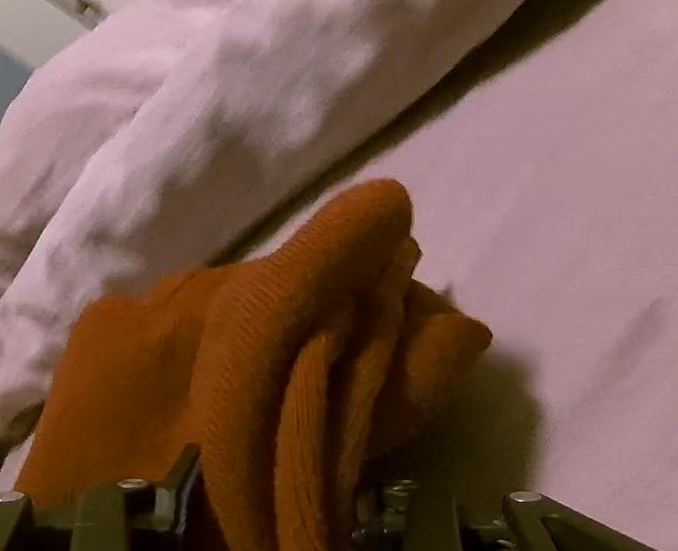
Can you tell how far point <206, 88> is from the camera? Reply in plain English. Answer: Point <206, 88> is at a depth of 14.7 in.
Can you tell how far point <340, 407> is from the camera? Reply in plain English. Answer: Point <340, 407> is at a depth of 4.3 in.
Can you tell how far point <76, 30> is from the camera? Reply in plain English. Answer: Point <76, 30> is at a depth of 79.3 in.
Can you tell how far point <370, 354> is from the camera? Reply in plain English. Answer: Point <370, 354> is at a depth of 4.6 in.
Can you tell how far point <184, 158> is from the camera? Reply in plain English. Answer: Point <184, 158> is at a depth of 15.5 in.
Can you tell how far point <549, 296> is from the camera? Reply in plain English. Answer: Point <549, 296> is at a depth of 8.1 in.
